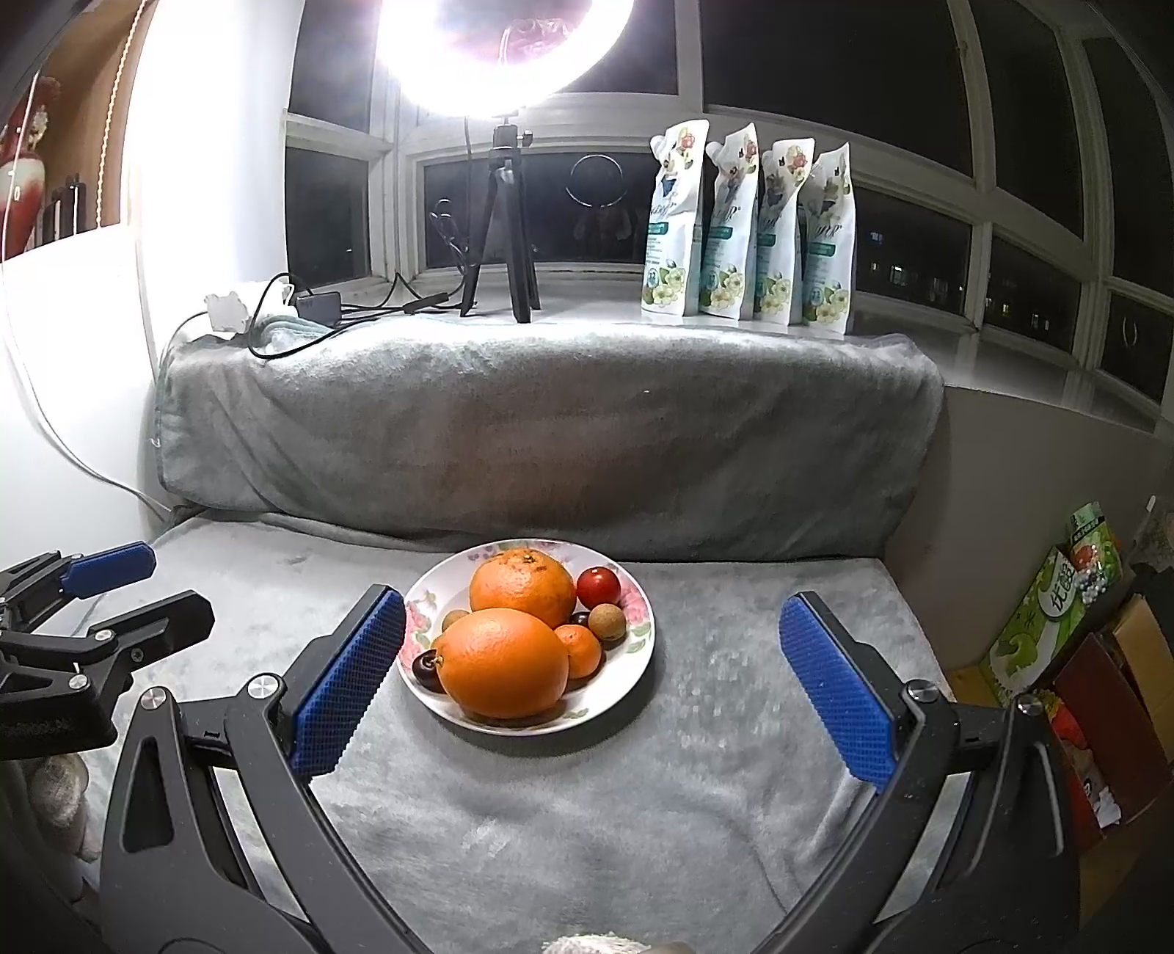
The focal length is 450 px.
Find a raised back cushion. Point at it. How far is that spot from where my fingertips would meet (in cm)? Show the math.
Where the fingertips would meet: pixel (593, 587), depth ≈ 12.9 cm
Raised back cushion: pixel (549, 425), depth ≈ 33.6 cm
Forward = object depth - fingertip depth = 33.6 - 12.9 = 20.7 cm
Right of the fingertips ≈ -3.2 cm
Down from the fingertips ≈ -6.5 cm
Distance = √(forward² + right² + down²) = √(20.7² + (-3.2)² + (-6.5)²) = 21.9 cm
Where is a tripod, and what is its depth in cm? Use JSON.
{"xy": [516, 229], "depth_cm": 38.5}
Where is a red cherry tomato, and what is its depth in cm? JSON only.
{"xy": [598, 587], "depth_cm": 30.3}
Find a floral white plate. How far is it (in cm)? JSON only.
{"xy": [628, 673], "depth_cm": 25.8}
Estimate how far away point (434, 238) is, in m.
1.020
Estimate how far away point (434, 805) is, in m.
0.190
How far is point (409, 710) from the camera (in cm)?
24.8
